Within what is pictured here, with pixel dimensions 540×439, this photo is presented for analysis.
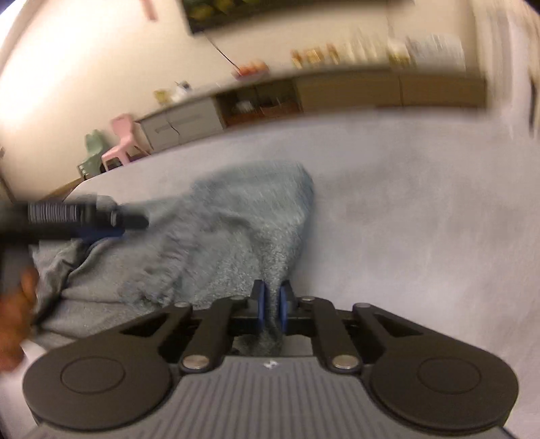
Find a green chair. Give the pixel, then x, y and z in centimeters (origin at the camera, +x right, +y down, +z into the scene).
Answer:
[93, 152], at (-186.3, -86.2, 213.0)

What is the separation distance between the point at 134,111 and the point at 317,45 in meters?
1.599

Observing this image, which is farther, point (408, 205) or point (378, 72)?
point (378, 72)

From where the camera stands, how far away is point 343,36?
1.200 metres

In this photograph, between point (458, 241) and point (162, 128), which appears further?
point (162, 128)

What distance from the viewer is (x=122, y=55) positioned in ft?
4.756

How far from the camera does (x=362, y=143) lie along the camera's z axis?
298 millimetres

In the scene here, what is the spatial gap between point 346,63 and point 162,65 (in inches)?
53.62

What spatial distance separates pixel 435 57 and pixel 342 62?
660mm

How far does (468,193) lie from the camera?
184mm

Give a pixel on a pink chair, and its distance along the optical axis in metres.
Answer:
[125,142], 1.946 metres

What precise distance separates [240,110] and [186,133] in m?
0.388

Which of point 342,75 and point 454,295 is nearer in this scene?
point 454,295

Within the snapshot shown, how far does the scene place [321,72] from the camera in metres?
1.117

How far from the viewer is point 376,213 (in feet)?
0.667

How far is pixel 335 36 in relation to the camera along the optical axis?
1214 millimetres

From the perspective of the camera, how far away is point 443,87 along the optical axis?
0.973 m

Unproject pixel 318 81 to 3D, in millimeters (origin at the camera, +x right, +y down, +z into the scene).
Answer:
(262, -799, 1150)

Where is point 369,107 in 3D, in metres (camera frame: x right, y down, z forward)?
(0.546, -0.683, 1.179)
